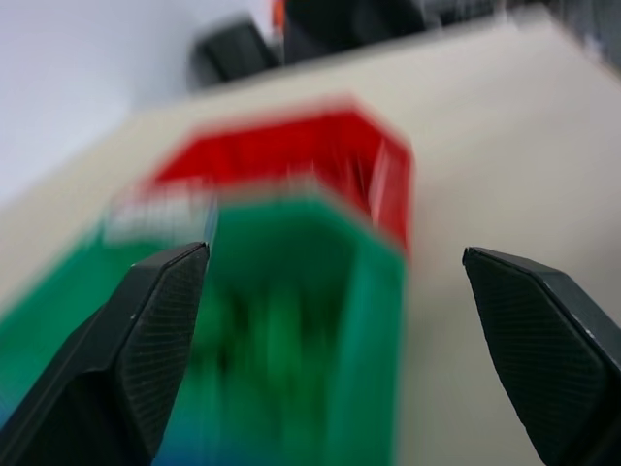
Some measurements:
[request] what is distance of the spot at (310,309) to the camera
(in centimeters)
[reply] I'd say 20.2 cm.
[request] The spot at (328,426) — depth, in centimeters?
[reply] 12.6 cm.
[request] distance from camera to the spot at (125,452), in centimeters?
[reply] 6.3 cm.
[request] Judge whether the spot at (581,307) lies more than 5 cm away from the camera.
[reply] yes
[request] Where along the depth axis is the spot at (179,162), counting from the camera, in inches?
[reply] Roughly 11.9 in.
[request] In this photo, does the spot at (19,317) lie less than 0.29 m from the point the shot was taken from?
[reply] yes
